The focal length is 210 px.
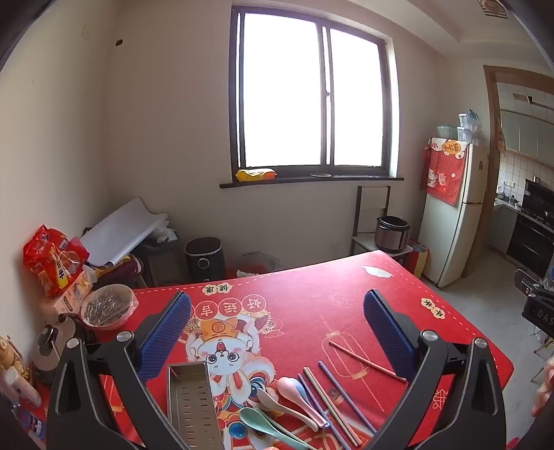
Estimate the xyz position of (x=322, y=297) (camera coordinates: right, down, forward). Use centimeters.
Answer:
(14.6, 20.7, 63.0)

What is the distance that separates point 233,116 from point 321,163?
0.746m

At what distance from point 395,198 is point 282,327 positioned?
1702mm

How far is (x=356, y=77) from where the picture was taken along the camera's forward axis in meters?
1.351

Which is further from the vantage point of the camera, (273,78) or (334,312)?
(273,78)

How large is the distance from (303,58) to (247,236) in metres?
1.395

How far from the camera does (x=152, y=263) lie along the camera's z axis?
114.2cm

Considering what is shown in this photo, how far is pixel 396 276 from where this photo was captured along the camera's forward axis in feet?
2.275

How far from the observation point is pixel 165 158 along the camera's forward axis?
3.707 ft

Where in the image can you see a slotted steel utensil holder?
(192, 405)

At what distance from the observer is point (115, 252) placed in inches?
29.35

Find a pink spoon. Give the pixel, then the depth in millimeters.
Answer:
[294,389], 333 millimeters

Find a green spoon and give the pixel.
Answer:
[258,421]

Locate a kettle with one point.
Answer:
(55, 343)

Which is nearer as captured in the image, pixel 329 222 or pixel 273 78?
pixel 273 78

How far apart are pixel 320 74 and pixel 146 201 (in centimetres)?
153.3

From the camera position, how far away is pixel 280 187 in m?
1.386

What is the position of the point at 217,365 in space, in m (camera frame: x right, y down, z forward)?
(-0.132, 0.310, 0.407)

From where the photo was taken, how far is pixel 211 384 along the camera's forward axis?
359 mm

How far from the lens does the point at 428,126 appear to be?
1512mm

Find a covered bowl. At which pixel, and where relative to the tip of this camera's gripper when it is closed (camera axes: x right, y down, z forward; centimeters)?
(107, 306), offset (-48.8, 18.9, 32.0)

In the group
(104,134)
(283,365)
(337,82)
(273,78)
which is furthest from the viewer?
(337,82)

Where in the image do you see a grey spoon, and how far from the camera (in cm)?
[276, 406], 30.0 cm
